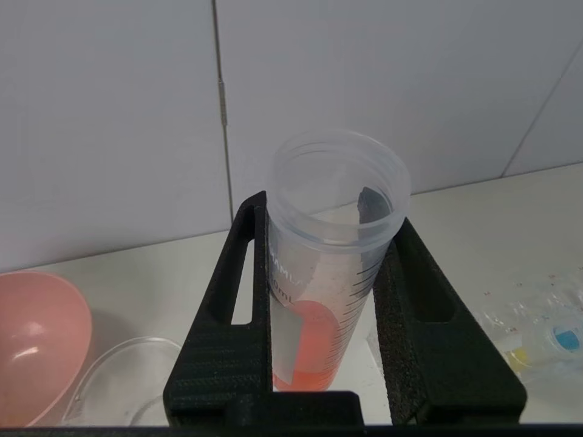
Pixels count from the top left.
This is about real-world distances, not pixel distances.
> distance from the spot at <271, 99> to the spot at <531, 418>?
The segment joining the spot at <271, 99> and the spot at <531, 418> has a length of 378 millimetres.
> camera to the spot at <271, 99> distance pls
From the lens, the spot at <271, 99> is about 370 millimetres away.
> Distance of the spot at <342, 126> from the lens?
The range from the camera to the spot at <342, 126> is 418 millimetres.
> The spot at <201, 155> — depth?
The estimated depth of the spot at <201, 155> from the camera is 393 millimetres.
